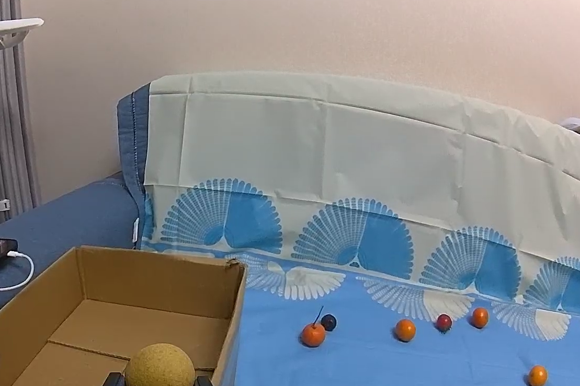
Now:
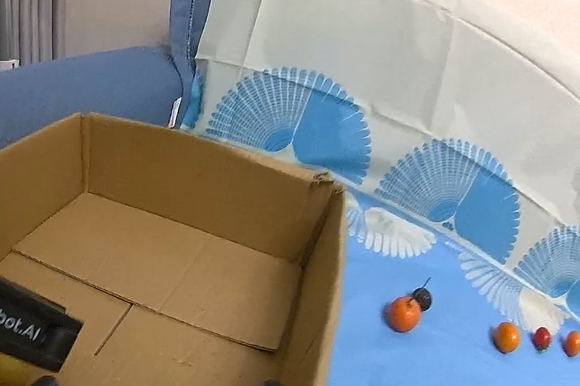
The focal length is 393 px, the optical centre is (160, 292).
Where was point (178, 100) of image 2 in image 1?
[137, 220]
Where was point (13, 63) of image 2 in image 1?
[5, 202]
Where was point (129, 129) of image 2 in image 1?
[108, 254]
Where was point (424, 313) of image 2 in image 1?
[331, 331]
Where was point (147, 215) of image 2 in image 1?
[128, 308]
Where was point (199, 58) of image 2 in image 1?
[146, 184]
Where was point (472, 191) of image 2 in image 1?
[366, 233]
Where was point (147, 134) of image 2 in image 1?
[118, 255]
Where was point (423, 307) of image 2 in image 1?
[329, 327]
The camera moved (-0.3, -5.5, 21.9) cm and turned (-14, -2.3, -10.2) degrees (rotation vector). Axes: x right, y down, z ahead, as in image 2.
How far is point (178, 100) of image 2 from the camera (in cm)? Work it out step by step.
In image 1: (137, 220)
Lens distortion: too large to triangulate
Estimated depth ≈ 59.0 cm
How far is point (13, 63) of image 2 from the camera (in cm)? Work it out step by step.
In image 1: (5, 202)
Lens distortion: too large to triangulate
Estimated depth ≈ 68.3 cm
